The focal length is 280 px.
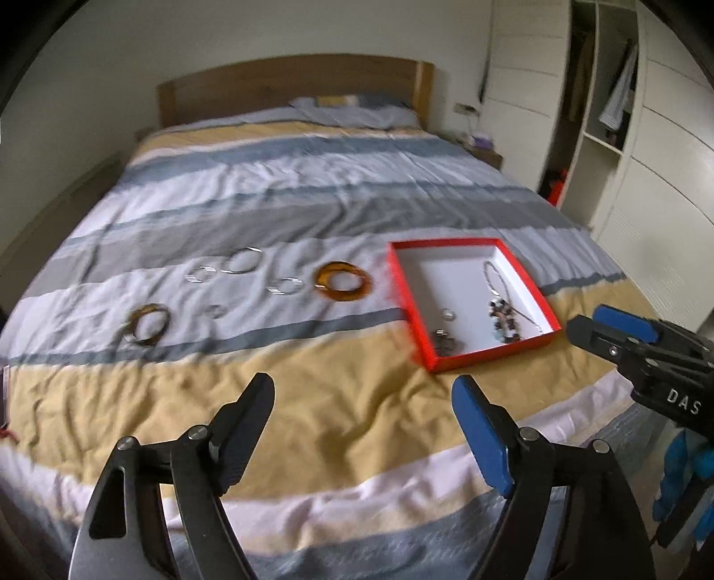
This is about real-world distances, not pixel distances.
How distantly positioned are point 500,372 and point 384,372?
14.7 centimetres

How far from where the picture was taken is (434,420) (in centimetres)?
25.0

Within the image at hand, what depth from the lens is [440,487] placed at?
20.4 centimetres

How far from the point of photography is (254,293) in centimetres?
36.4

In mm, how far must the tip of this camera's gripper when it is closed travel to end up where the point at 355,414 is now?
145

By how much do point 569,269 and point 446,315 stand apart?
33.4 cm

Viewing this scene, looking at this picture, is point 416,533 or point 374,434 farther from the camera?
point 374,434

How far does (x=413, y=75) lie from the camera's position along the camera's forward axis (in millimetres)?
1360

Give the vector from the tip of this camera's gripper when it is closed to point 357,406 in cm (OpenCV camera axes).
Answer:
(-0.5, 6.7, 13.0)

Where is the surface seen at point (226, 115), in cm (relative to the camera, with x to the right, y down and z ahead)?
(-86.5, -119.6, 128.6)

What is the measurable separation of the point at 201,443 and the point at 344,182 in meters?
0.70

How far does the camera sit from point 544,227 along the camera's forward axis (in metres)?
0.57

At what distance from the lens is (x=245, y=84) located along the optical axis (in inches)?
46.72

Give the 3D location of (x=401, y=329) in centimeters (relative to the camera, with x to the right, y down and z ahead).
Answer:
(4.7, 3.1, 33.3)

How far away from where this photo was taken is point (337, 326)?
0.34m

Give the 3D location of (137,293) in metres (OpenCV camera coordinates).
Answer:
(-0.376, -0.017, 0.343)

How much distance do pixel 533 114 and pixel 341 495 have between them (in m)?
1.99

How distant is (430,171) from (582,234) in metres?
0.51

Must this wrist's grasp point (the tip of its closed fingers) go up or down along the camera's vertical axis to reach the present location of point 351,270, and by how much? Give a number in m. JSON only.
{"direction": "up", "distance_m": 0.086}

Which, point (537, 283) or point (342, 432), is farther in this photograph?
point (537, 283)

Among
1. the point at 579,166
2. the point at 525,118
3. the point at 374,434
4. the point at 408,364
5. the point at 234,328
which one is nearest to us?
the point at 374,434

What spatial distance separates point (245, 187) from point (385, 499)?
725 mm

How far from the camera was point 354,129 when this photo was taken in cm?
127.4

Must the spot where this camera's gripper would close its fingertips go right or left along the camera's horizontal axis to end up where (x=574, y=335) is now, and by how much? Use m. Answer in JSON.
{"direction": "right", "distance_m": 0.128}

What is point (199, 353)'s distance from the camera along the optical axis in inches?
11.33

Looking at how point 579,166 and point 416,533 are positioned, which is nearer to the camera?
point 416,533

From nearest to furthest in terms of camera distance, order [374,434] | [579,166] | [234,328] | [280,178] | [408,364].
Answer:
[374,434]
[408,364]
[234,328]
[280,178]
[579,166]
